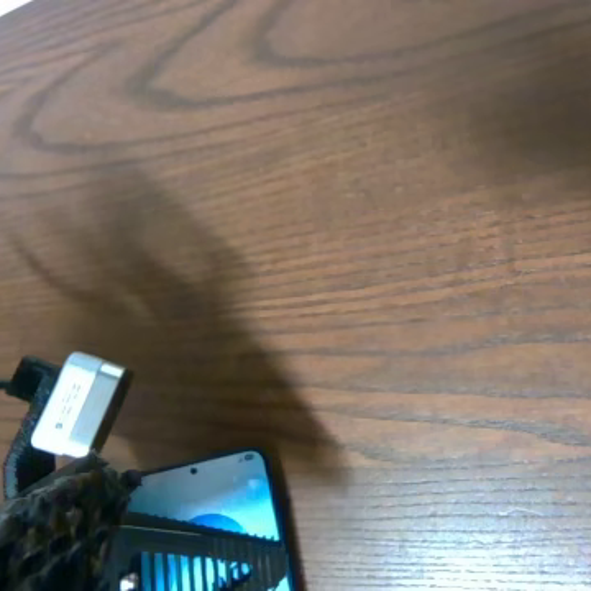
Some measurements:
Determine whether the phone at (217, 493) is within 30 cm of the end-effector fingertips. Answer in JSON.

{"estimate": true}

